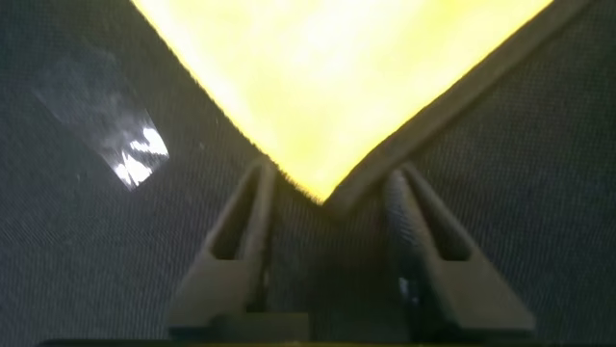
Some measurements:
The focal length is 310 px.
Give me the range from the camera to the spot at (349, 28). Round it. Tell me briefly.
I'd estimate 12 centimetres.
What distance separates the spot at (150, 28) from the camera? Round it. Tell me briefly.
Depth: 12 centimetres.
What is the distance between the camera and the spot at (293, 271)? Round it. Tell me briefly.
Depth: 13 centimetres.
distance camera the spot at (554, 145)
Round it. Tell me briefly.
I'd say 12 centimetres.
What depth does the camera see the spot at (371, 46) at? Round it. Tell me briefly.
About 12 centimetres.
